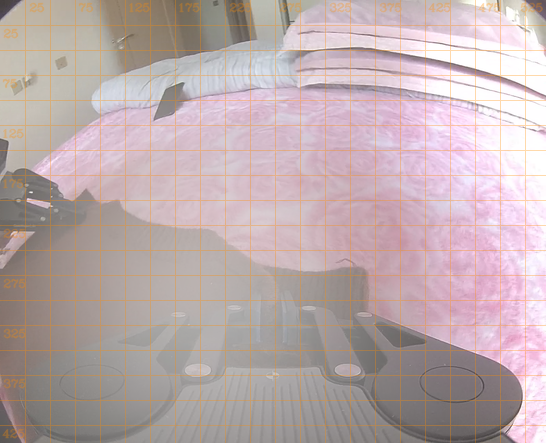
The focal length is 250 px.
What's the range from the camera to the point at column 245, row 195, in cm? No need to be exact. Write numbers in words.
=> thirty-two centimetres
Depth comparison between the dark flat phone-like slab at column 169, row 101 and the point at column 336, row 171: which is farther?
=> the dark flat phone-like slab at column 169, row 101
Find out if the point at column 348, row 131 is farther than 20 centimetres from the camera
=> yes
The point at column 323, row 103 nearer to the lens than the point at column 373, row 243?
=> no
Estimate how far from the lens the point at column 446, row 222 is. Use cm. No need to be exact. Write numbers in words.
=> twenty-four centimetres
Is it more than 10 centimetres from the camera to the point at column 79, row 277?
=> yes
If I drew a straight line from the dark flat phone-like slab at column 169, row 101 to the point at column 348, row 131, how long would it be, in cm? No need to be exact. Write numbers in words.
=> sixty-one centimetres
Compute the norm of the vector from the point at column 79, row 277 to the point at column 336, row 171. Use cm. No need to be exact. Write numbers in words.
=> thirty-three centimetres
